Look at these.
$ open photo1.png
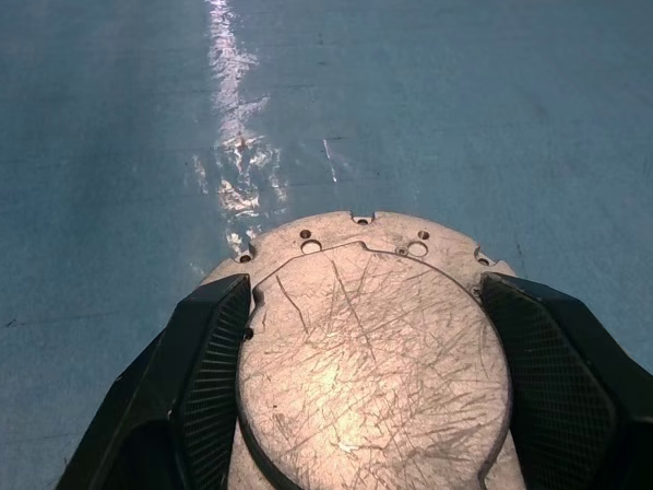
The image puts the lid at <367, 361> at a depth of 3 inches.
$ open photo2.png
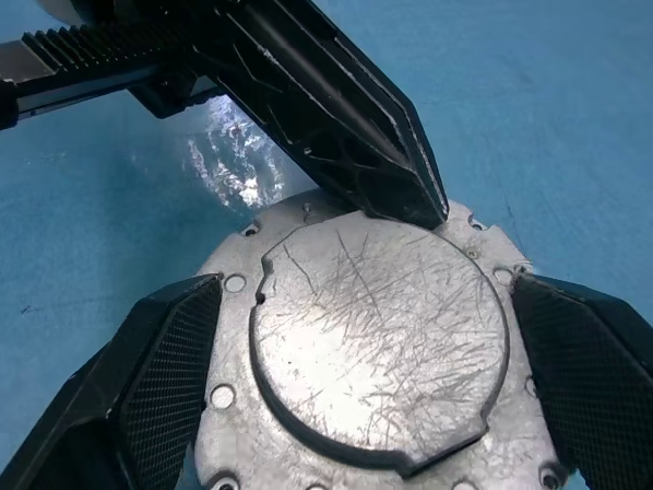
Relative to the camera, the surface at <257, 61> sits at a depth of 4 inches.
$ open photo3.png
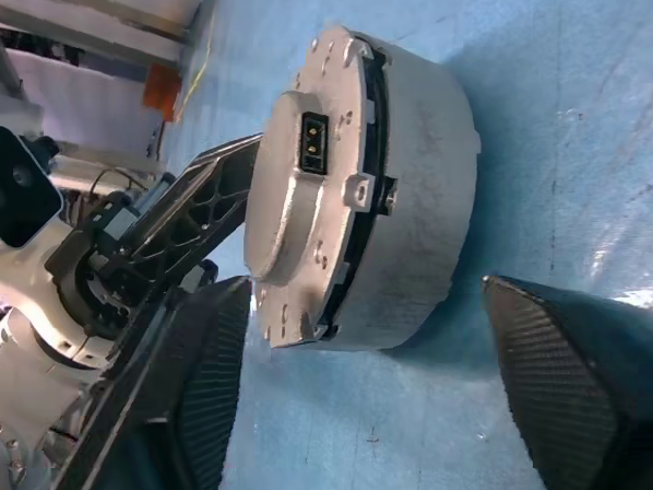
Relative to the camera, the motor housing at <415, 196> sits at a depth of 4 inches.
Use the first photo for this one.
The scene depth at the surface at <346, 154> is 7 inches.
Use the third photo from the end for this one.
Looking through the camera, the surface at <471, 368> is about 3 inches away.
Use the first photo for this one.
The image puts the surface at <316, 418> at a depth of 3 inches.
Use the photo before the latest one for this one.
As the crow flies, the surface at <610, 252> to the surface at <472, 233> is 4 inches.
